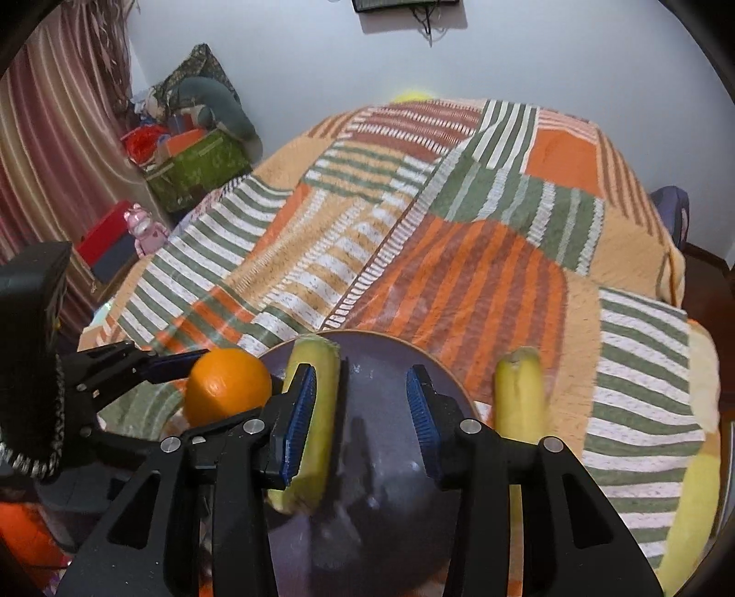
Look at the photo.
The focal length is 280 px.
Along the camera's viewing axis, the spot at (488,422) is 15.4cm out.
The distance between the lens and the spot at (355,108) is 106.4cm.
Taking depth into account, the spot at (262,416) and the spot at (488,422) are 13.8cm apart.
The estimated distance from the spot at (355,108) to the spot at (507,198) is 111.7cm.
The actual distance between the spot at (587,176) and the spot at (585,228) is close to 12.5cm.
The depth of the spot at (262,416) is 8.2cm.
